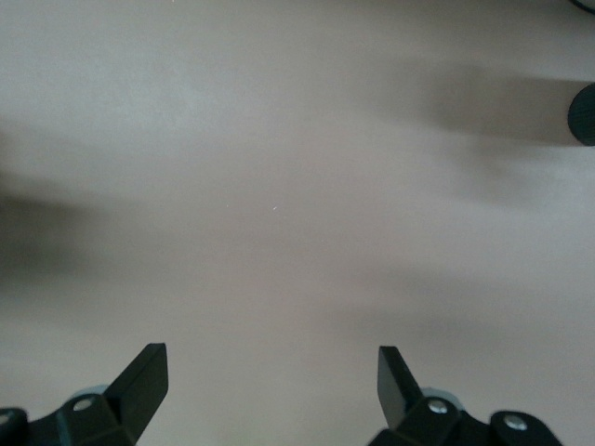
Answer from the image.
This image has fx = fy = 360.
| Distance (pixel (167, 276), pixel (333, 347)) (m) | 0.299 |
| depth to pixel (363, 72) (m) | 0.540 |
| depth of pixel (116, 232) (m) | 0.578 |
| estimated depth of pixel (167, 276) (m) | 0.588 |
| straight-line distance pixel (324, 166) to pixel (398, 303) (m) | 0.254 |
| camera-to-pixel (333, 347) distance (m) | 0.604 |
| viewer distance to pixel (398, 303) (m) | 0.592 |
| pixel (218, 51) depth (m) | 0.537 |
